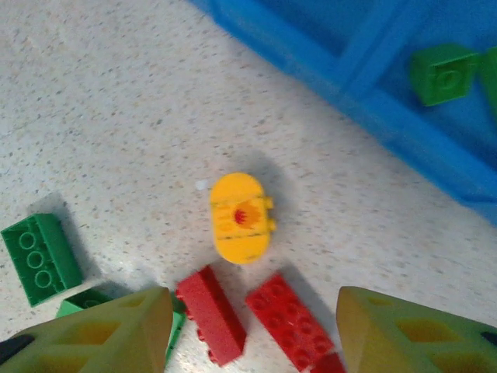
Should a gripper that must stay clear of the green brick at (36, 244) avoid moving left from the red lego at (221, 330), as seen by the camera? yes
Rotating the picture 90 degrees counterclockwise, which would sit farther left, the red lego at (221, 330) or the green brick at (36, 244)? the green brick
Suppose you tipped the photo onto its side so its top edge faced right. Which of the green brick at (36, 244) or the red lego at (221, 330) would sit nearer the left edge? the red lego
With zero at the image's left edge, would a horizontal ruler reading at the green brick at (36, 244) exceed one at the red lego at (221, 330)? no
